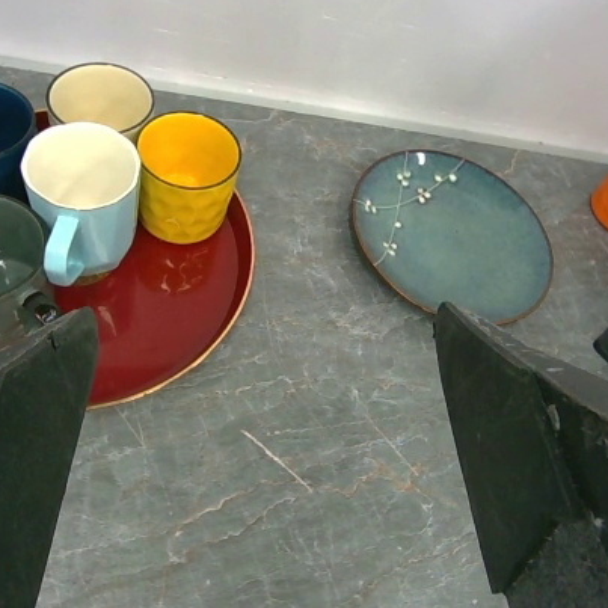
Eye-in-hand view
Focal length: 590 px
Hit the red tray at column 171, row 299 from its right side, as seen in the image: would it move toward the picture's middle?
no

Scanning the gripper right-to-left across the camera view, does it line up with the yellow mug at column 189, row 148 after or before crossing where it is now?
after

After the wrist spins the camera 360 degrees about its viewing axis, where does the yellow mug appear, left or right?
left

